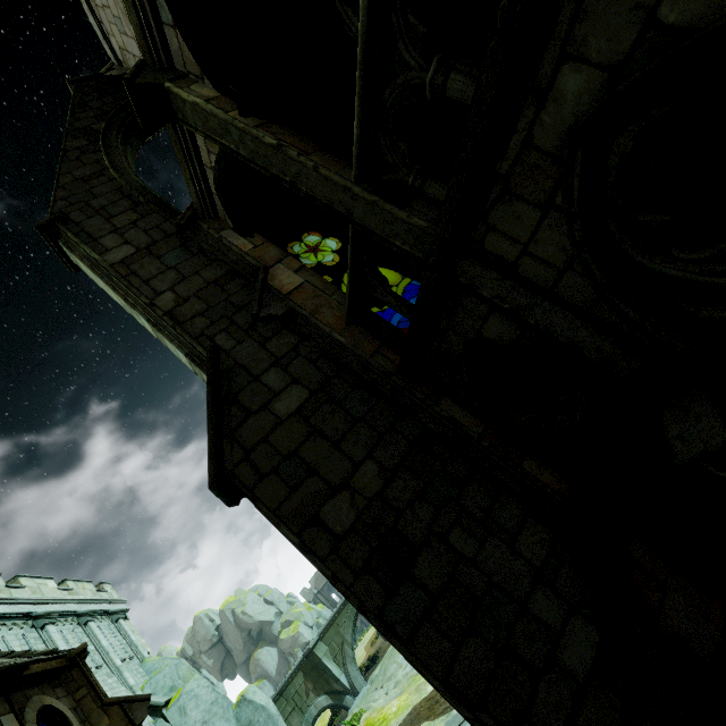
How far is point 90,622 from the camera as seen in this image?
1814cm

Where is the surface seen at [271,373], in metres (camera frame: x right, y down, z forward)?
(-1.45, 0.17, 5.75)

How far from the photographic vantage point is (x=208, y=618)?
57.6m

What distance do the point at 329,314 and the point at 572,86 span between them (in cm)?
450

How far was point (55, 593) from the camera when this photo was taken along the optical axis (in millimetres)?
17734

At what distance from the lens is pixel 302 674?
87.8 ft

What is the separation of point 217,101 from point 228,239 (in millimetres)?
2581

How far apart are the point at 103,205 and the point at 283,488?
7.29 meters

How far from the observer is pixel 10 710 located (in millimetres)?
6074

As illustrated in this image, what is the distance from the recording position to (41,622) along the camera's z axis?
50.0ft

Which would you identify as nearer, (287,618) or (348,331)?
(348,331)

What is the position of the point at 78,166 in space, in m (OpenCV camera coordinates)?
(-6.60, -4.57, 8.44)

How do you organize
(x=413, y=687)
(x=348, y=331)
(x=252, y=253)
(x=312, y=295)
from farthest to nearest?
(x=413, y=687) → (x=252, y=253) → (x=312, y=295) → (x=348, y=331)

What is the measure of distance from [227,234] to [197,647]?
71.0 metres

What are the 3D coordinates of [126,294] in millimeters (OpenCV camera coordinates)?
(-4296, -1247, 6594)

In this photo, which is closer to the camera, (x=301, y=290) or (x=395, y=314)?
(x=301, y=290)

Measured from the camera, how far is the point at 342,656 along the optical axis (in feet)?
90.1

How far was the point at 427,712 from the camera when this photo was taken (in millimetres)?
14445

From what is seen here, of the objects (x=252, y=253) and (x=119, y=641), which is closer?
(x=252, y=253)

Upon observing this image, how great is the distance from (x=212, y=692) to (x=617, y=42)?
25.4m

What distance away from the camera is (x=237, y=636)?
2124 inches

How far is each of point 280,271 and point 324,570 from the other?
4971 mm

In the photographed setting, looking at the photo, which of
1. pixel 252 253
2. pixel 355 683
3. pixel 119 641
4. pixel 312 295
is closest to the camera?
pixel 312 295
